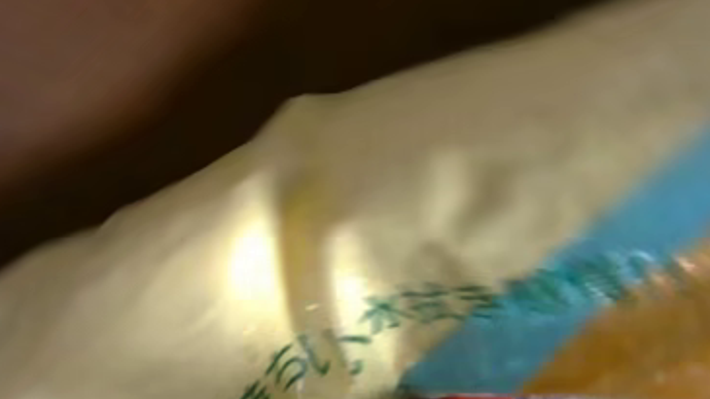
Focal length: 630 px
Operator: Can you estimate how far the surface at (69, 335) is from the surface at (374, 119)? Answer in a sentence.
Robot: Going straight from the surface at (374, 119) to the surface at (69, 335) covers 2.0 inches.
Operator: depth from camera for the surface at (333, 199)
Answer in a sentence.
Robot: From the viewpoint of this photo, the surface at (333, 199) is 3.5 inches away.
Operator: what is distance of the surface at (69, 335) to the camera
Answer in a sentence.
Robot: From the lens, the surface at (69, 335) is about 3.5 inches away.
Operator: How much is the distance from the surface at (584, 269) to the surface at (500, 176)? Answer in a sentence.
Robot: The 3D distance between the surface at (584, 269) and the surface at (500, 176) comes to 0.9 inches.
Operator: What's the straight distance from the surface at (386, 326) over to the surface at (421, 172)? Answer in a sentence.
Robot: The straight-line distance between the surface at (386, 326) and the surface at (421, 172) is 0.9 inches.
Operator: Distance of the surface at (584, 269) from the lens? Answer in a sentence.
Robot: The distance between the lens and the surface at (584, 269) is 3.8 inches.
